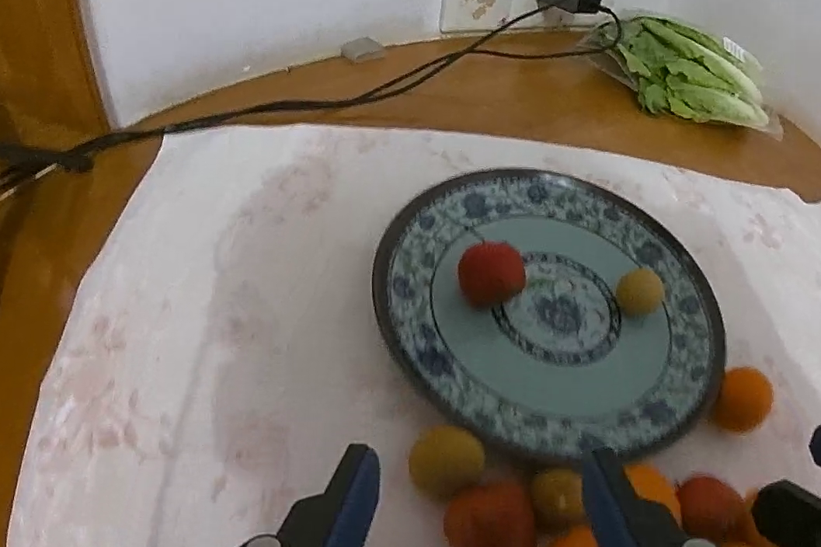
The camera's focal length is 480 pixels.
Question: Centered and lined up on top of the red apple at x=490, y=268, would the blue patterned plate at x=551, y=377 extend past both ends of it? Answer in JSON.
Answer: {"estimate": "yes"}

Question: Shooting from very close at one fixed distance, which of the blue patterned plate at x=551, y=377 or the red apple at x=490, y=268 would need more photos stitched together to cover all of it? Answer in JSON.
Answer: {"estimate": "the blue patterned plate"}

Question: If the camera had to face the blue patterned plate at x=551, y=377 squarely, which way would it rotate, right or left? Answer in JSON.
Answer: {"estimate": "right"}

